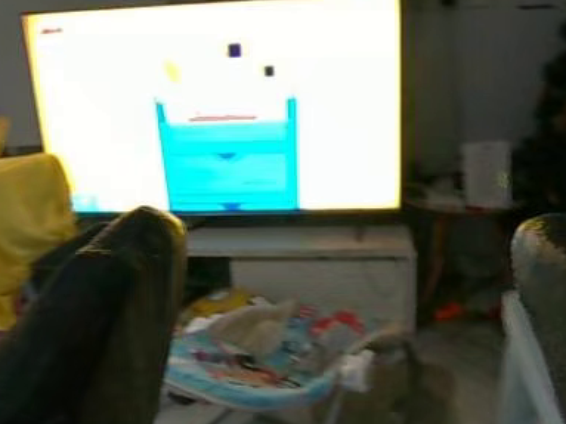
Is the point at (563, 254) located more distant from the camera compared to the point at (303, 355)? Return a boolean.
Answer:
false
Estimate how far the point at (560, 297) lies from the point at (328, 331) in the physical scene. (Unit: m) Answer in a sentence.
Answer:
Measured point to point, the point at (328, 331) and the point at (560, 297) are 1.38 m apart.
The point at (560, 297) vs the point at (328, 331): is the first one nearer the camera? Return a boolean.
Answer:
true
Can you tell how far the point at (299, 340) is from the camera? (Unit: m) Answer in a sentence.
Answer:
From the look of it, the point at (299, 340) is 1.44 m from the camera.
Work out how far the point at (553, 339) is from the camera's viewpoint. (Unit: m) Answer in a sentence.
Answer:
Measured from the camera, the point at (553, 339) is 0.09 m away.
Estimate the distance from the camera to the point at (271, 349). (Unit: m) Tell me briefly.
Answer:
The depth of the point at (271, 349) is 1.41 m.
